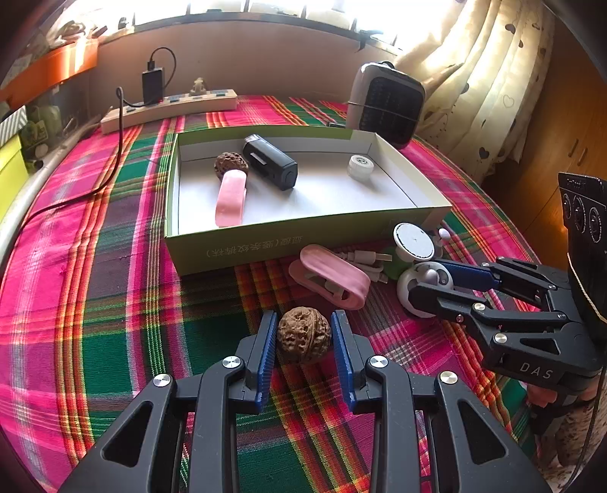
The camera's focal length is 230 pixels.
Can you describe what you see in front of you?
A black gripper with blue-lined jaws is at a walnut on a colorful plaid cloth, with an open green-sided box of small items behind it, another gripper on the right, and a power strip and curtain in the background.
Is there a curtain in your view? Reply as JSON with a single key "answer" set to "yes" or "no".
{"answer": "yes"}
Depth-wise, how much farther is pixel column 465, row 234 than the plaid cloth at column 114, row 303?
12.3 centimeters
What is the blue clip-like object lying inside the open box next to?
It's pink, not blue; it's beside a walnut.
